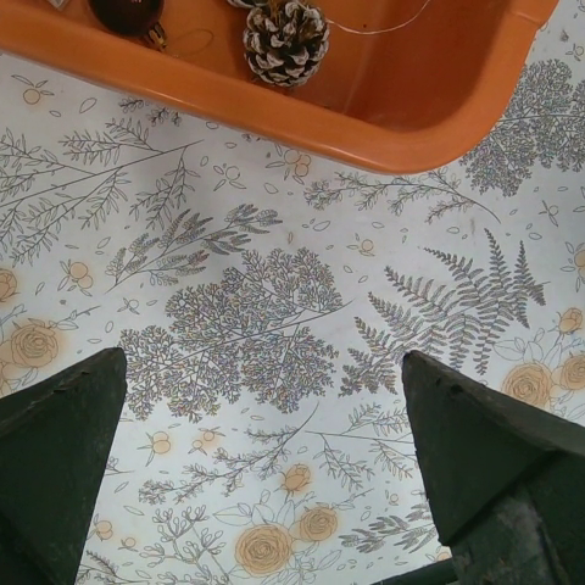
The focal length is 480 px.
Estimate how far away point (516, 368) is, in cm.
33.1
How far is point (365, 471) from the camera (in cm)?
32.6
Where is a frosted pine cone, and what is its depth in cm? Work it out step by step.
Pixel: (285, 35)
Endpoints: (245, 43), (327, 43)
Size in the image = 327 − 245 = 82 px
Actual size ≈ 4.1 cm
Depth = focal length × actual size ÷ size in the image = 480 × 4.1 ÷ 82 = 24.0 cm
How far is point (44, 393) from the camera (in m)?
0.10
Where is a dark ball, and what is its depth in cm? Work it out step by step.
Pixel: (126, 24)
Endpoints: (96, 18), (159, 18)
Size in the image = 159 − 96 = 63 px
Actual size ≈ 3.0 cm
Depth = focal length × actual size ÷ size in the image = 480 × 3.0 ÷ 63 = 22.9 cm
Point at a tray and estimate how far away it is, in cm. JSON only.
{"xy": [402, 100], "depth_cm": 23.2}
